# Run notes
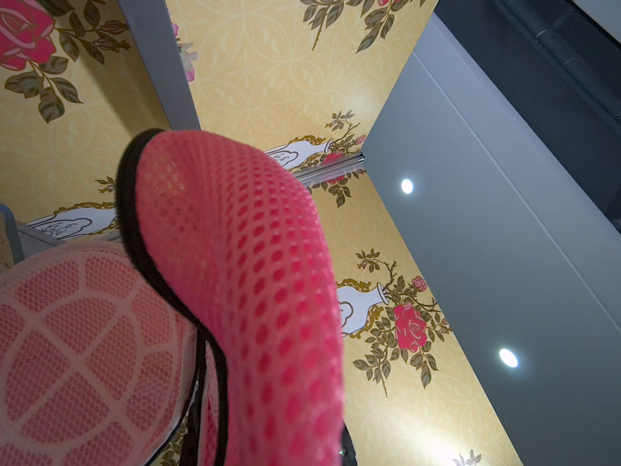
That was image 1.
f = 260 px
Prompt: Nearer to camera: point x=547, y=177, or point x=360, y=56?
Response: point x=360, y=56

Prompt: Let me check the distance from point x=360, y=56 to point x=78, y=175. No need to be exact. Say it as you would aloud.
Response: six hundred fifty-three millimetres

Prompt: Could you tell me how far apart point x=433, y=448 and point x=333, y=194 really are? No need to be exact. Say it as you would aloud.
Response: seven hundred forty-three millimetres

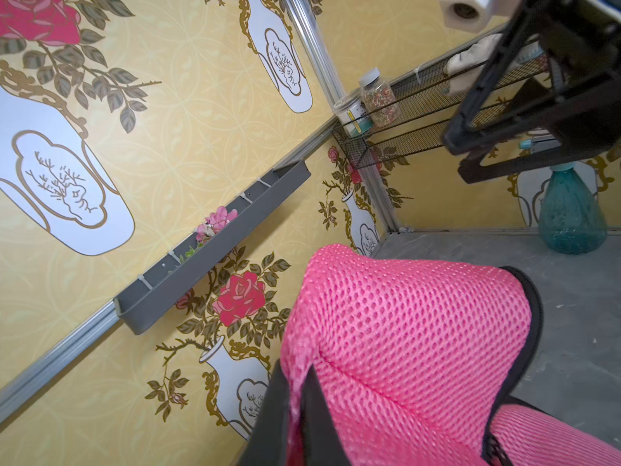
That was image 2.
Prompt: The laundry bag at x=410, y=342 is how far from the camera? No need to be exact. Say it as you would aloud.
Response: one hundred thirteen millimetres

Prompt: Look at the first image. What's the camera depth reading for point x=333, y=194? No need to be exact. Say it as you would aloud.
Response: nine hundred fifty-one millimetres

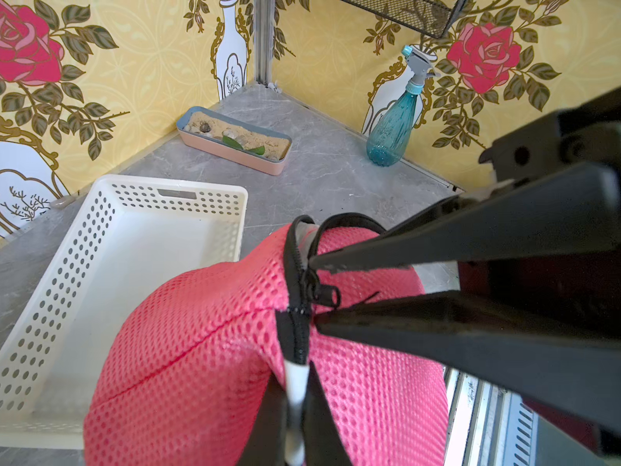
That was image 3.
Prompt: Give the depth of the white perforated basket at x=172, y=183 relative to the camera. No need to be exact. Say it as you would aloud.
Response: four hundred thirty-seven millimetres

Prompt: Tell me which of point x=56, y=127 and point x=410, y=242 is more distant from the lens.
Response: point x=56, y=127

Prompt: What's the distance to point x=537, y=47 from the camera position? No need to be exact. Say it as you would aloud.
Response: five hundred five millimetres

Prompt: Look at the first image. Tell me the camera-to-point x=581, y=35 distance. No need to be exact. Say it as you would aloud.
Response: one thousand four hundred forty-three millimetres

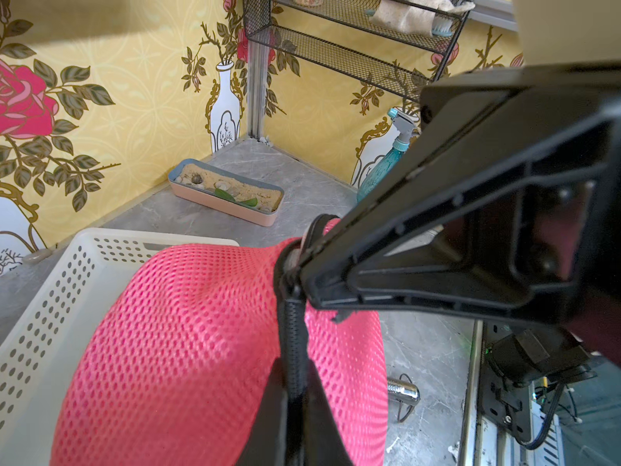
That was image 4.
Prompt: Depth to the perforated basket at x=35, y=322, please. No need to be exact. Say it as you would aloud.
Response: three hundred nine millimetres

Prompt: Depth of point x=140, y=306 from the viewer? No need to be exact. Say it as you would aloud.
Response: one hundred eighteen millimetres

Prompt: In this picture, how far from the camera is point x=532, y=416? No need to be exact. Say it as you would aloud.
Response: four hundred twenty-seven millimetres

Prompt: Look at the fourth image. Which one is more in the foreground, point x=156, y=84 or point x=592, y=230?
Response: point x=592, y=230

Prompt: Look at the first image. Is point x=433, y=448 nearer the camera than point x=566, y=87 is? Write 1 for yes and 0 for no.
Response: 1

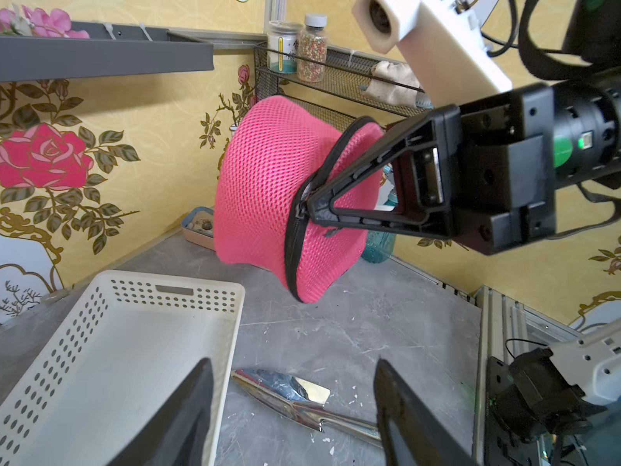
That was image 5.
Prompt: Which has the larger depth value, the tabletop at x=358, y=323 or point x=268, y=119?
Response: the tabletop at x=358, y=323

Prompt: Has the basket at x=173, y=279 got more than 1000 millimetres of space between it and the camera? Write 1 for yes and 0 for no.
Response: 0

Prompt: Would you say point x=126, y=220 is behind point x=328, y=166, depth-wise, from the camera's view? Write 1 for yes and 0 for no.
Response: 1

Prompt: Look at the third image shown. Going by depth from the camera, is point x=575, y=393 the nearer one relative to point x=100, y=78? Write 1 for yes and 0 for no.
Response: 1

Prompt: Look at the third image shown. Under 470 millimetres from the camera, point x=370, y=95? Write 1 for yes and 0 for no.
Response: 0

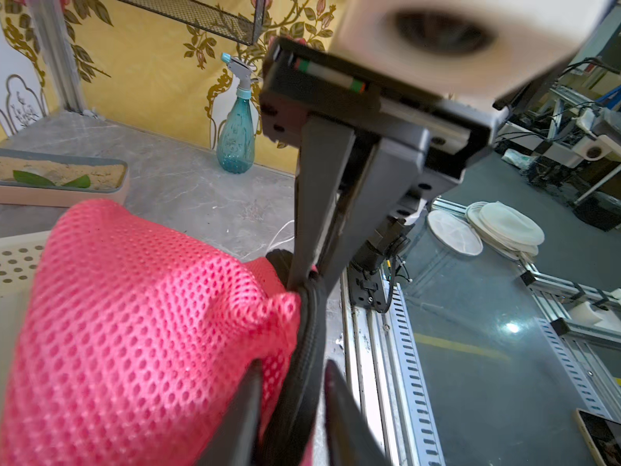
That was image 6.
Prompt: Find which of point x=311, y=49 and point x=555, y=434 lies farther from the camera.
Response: point x=555, y=434

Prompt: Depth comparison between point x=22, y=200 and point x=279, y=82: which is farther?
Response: point x=22, y=200

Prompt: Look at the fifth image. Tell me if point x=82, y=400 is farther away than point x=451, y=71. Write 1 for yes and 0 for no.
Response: 1

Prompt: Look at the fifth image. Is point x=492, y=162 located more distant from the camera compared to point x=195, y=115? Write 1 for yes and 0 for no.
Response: 0

